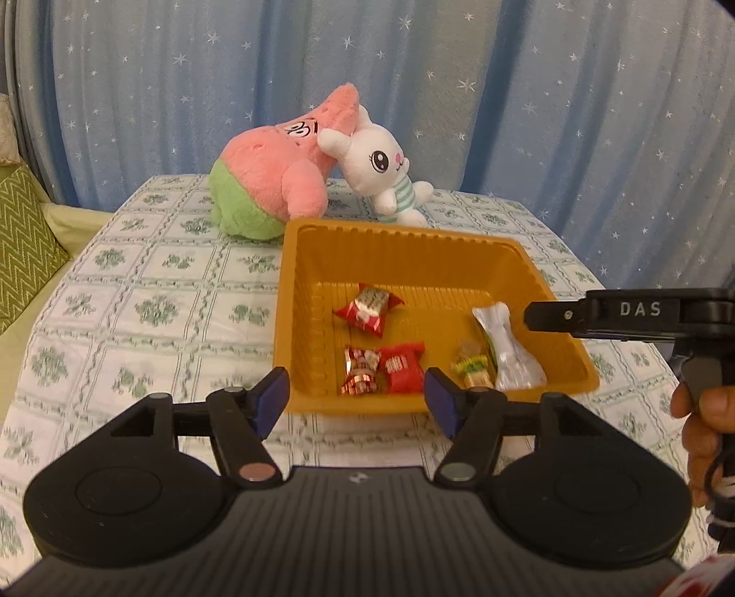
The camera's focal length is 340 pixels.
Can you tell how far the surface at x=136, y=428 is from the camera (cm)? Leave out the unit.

7.5

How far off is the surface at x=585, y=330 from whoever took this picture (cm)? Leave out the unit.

15.8

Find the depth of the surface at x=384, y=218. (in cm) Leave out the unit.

47.5

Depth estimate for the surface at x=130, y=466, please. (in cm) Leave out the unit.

5.2

